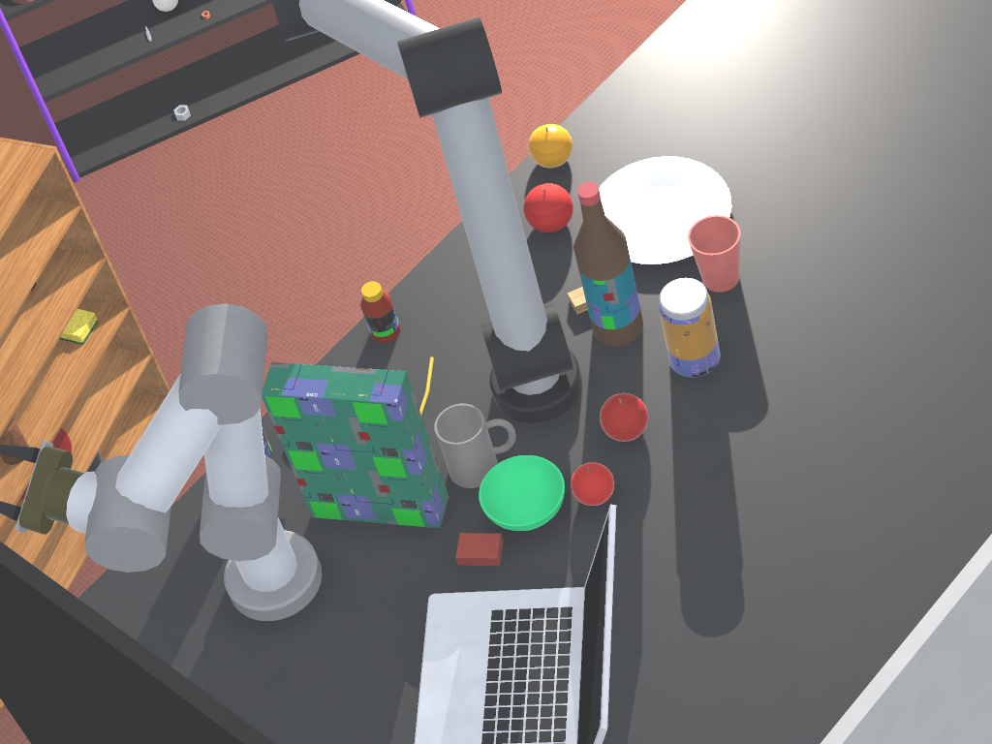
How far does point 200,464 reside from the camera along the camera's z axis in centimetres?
464.8

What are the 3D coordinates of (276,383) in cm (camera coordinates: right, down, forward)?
(-29.4, 1.5, 312.0)

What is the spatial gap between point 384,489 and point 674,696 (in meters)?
0.505

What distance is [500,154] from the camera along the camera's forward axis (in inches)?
120.26

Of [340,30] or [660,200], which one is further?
[660,200]

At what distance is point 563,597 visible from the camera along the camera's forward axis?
124.55 inches

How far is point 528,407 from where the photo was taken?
3348 millimetres

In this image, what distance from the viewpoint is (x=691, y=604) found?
3134mm

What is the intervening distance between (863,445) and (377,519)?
693 mm

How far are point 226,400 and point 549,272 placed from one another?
82.0 centimetres

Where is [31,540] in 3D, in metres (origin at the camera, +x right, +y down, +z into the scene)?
(-0.880, 0.318, 4.406)

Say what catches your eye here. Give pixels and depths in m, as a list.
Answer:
- bottle (606, 273): 3.307 m
- cup (716, 251): 3.472 m

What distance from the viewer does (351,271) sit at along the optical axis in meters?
4.897

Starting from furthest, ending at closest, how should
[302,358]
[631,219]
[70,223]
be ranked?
1. [302,358]
2. [70,223]
3. [631,219]

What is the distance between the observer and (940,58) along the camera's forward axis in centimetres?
367.7

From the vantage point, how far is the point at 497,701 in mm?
3080

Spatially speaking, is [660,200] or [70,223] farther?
[70,223]

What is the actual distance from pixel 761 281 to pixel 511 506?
0.526 meters
